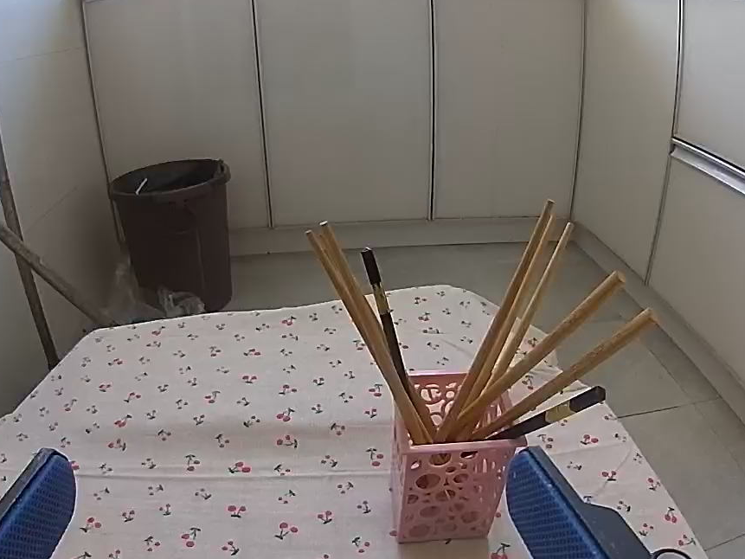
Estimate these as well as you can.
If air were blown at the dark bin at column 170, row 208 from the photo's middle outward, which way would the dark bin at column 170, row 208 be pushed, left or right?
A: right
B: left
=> B
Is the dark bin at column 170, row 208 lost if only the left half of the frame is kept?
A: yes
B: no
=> B
